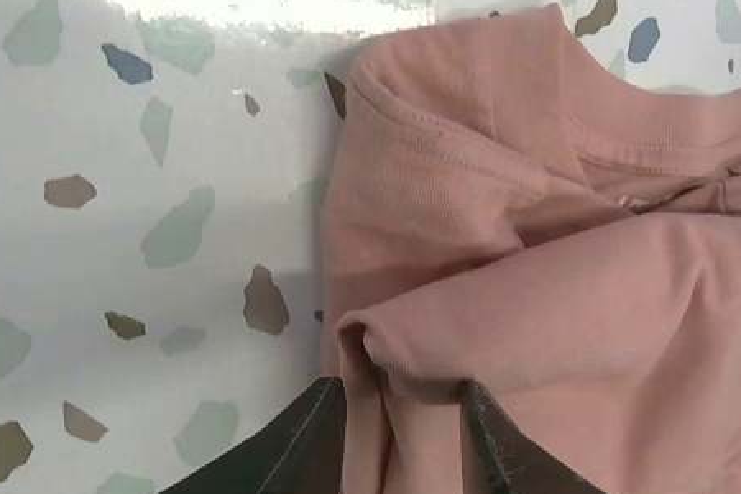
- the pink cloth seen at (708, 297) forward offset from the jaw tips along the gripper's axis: 4.6cm.
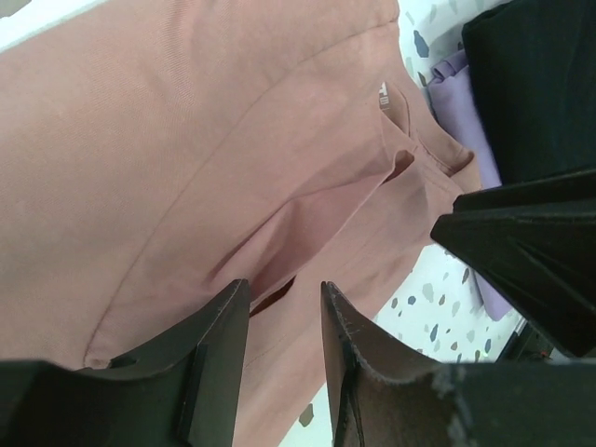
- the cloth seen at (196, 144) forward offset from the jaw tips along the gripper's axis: 4.9cm.
